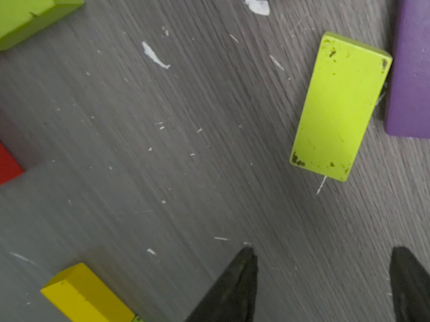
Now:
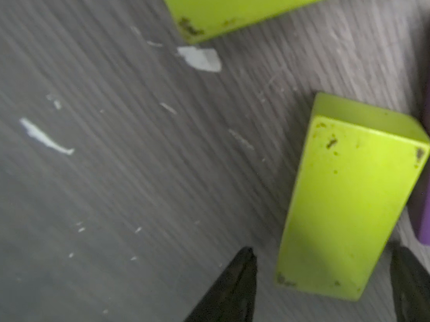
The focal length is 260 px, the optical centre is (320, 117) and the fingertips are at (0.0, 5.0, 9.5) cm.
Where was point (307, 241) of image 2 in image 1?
[314, 128]
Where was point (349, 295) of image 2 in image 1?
[340, 175]
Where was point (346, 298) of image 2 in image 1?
[337, 178]
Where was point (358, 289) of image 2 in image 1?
[346, 170]
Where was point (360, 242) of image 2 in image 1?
[348, 130]
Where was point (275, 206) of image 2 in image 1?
[293, 116]
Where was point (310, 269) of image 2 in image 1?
[314, 151]
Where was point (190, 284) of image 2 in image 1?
[228, 180]
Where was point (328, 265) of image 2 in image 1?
[326, 148]
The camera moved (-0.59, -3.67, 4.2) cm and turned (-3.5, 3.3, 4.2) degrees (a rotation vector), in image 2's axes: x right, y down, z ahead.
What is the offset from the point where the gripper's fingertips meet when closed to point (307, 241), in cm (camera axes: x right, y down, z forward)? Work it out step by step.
Match in image 1: (314, 128)
Lens distortion: small
With the camera's turn undone = (314, 128) rotated by (3.5, -3.3, -4.2) degrees = (299, 113)
Shift in y = 113 − 241 = -128 px
Pixels from centre = 113 − 117 = -4 px
Depth = (focal length × move down − pixels from centre × move ahead) / shift = (260 × (-3.67) − (-4) × 4.2) / (-128) = (-954.2 − (-16.8)) / (-128) = -937.4 / (-128) = 7.3 cm
Right of the camera ≈ -0.4 cm
Down from the camera ≈ 3.3 cm
From the fingertips = (right, down, depth) − fingertips = (-0.4, 3.3, 7.3) − (0.0, 5.0, 9.5) = (-0.4, -1.7, -2.2) cm
Would closing now pinch that exact spot? no
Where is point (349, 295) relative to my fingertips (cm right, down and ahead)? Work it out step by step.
Match in image 1: (340, 175)
Lens distortion: small
With the camera's turn undone = (340, 175) rotated by (3.5, -3.3, -4.2) degrees = (328, 157)
Shift in y = 157 − 295 = -138 px
Pixels from centre = 157 − 117 = 40 px
Depth = (focal length × move down − pixels from centre × move ahead) / shift = (260 × (-3.67) − 40 × 4.2) / (-138) = (-954.2 − 168) / (-138) = -1122.2 / (-138) = 8.1 cm
Right of the camera ≈ 0.9 cm
Down from the camera ≈ 5.2 cm
From the fingertips = (right, down, depth) − fingertips = (0.9, 5.2, 8.1) − (0.0, 5.0, 9.5) = (0.9, 0.2, -1.4) cm
Would closing now pinch that exact spot? yes
